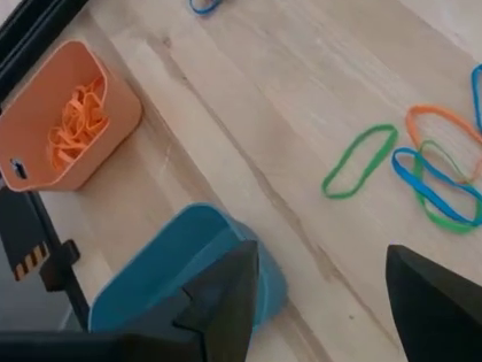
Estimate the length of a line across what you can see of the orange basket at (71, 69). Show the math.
Physical size ≈ 11.6 cm
Edges: (20, 91), (99, 164)
Apparent size = √((99 - 20)² + (164 - 91)²) = 108 px
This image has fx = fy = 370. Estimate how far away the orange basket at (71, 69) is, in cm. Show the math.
Distance from the camera = focal length × physical size / apparent size = 370 × 11.6 / 108 = 39.7 cm
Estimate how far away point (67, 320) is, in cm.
144.1
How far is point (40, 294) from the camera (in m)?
1.571
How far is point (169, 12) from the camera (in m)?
0.417
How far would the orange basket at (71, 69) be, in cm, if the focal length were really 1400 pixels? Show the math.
Distance from the camera = focal length × physical size / apparent size = 1400 × 11.6 / 108 = 150.4 cm
